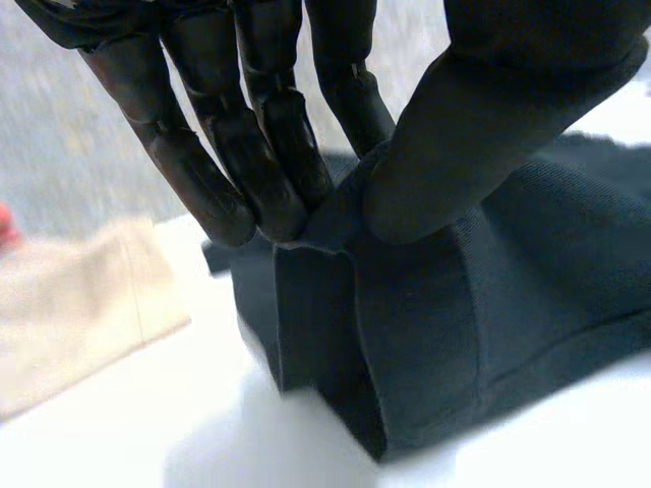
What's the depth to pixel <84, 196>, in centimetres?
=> ~58.1 centimetres.
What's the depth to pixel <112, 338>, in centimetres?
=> ~26.2 centimetres.
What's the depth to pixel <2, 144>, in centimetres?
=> ~53.2 centimetres.
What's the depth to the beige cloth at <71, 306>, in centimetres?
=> ~27.1 centimetres.
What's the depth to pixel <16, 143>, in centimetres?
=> ~53.7 centimetres.
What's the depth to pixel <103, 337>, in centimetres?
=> ~26.3 centimetres.
